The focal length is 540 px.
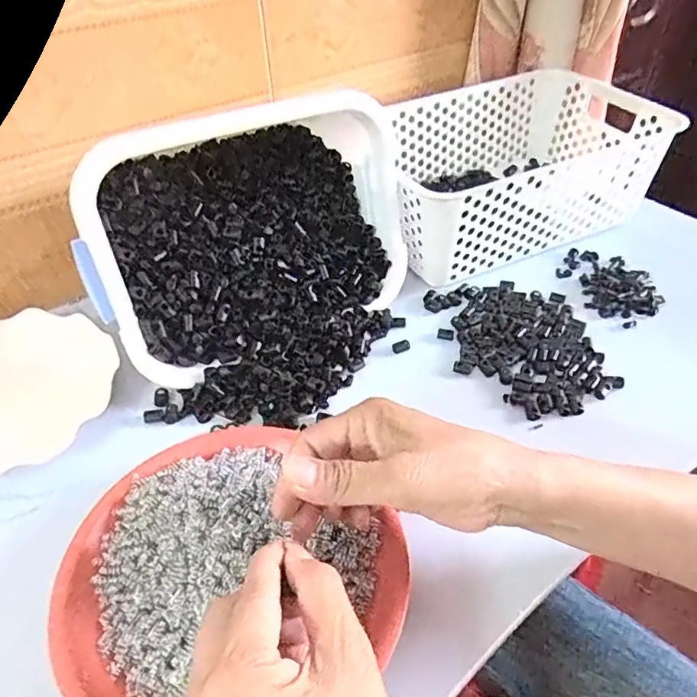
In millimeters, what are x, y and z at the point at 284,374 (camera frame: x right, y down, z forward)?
(-51, 21, 434)

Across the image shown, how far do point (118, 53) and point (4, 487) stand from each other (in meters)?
0.347

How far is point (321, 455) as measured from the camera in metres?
0.297

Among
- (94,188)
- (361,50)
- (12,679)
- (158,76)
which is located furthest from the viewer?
(361,50)

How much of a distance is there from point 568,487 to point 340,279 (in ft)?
0.905

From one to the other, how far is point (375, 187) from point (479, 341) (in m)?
0.164

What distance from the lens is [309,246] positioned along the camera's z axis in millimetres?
475

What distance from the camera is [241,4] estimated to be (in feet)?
1.566

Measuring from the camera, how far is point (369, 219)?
496 millimetres

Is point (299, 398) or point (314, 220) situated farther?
point (314, 220)

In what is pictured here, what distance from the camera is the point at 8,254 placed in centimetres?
48.0

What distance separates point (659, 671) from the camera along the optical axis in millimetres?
396

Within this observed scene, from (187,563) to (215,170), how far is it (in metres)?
0.311

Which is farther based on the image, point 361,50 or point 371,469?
point 361,50

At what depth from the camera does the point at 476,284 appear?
535 mm

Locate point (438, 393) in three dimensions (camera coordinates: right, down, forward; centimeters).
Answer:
(7.6, 3.8, 45.6)

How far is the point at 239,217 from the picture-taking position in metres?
0.454

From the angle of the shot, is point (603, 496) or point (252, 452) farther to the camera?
point (252, 452)

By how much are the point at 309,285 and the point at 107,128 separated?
0.220 m

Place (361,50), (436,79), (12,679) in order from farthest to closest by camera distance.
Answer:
1. (436,79)
2. (361,50)
3. (12,679)

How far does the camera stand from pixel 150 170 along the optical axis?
442 mm

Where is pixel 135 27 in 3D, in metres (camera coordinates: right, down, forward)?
(-0.172, -0.258, 0.435)

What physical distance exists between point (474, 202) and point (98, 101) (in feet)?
1.077
